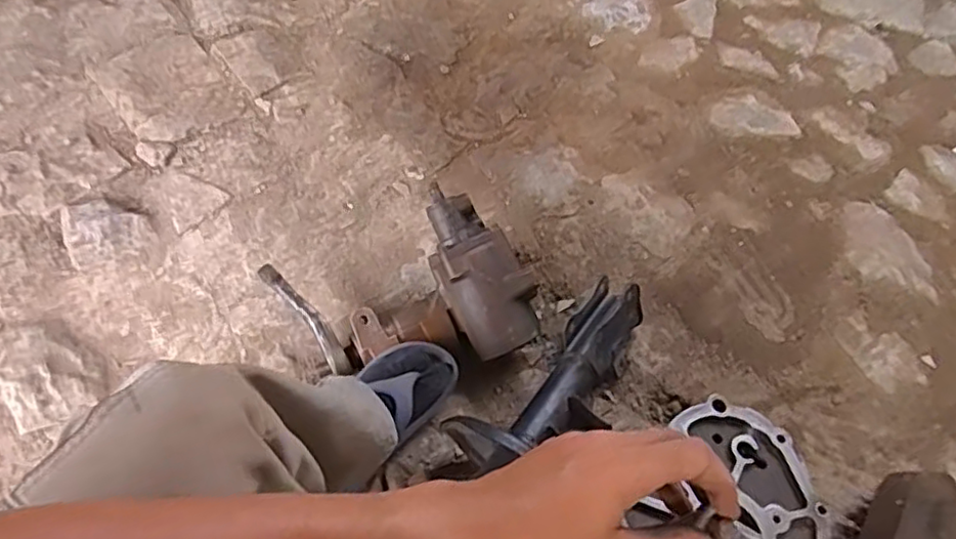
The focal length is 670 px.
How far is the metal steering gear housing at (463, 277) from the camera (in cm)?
89.1
